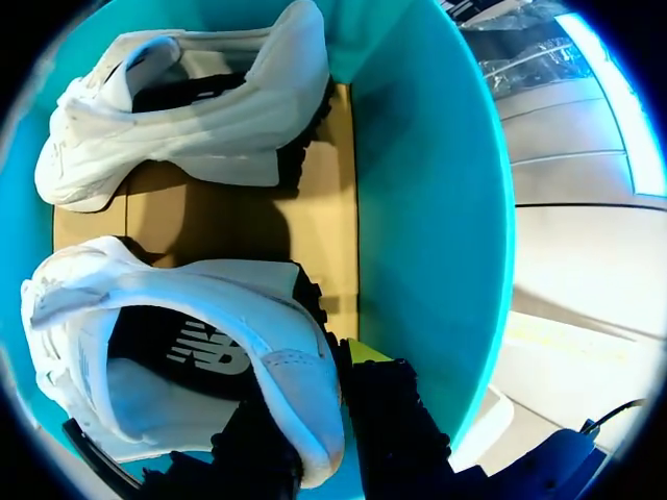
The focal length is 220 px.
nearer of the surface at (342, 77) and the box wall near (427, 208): box wall near (427, 208)
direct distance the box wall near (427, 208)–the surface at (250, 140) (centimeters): 10.2
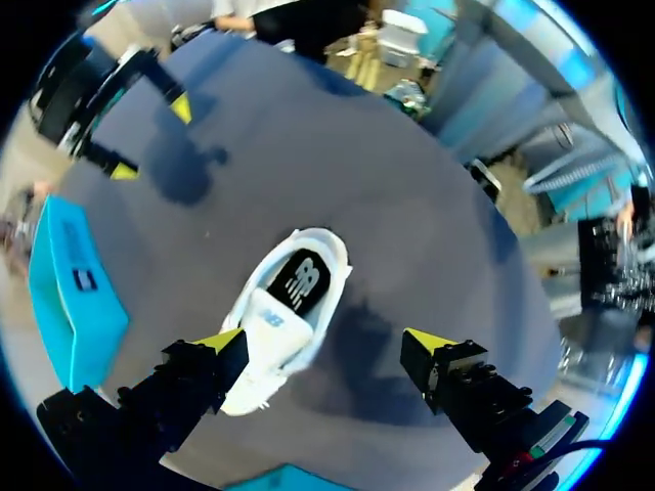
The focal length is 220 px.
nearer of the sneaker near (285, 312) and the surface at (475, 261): sneaker near (285, 312)
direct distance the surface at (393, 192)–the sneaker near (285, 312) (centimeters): 23.9
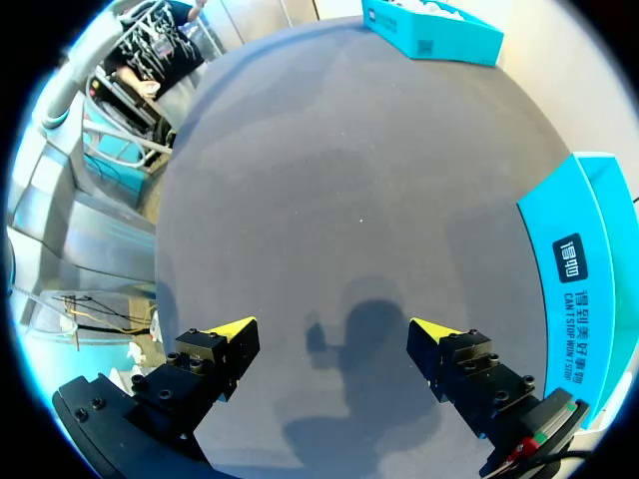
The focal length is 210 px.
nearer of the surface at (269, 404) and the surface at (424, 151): surface at (269, 404)
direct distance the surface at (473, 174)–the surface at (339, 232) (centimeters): 21.5
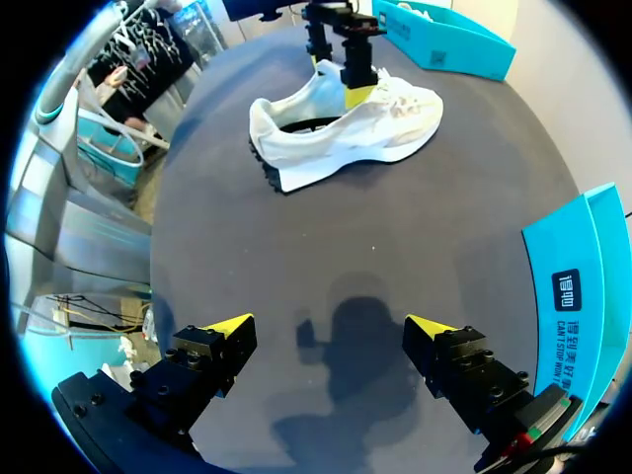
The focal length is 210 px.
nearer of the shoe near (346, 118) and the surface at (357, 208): shoe near (346, 118)
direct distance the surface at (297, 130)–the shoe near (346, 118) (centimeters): 8.4
